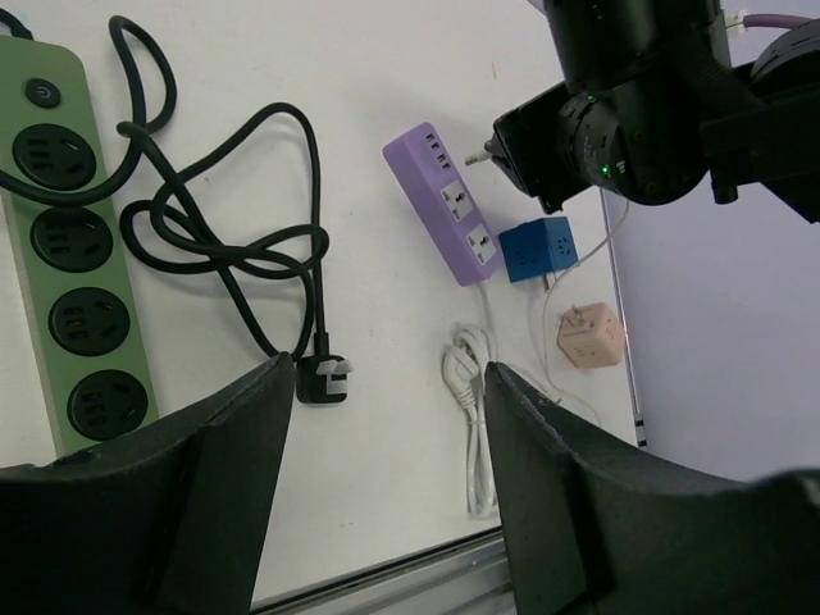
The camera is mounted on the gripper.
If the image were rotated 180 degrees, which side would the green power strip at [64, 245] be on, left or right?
right
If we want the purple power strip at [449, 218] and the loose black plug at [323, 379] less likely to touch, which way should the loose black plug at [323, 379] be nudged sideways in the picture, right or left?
left
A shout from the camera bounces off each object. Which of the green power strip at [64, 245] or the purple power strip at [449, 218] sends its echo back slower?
the purple power strip
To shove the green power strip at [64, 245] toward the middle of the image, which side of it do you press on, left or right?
left
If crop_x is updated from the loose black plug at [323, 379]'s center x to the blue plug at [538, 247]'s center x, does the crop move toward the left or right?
right
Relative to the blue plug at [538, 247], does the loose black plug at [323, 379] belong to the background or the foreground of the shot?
the foreground
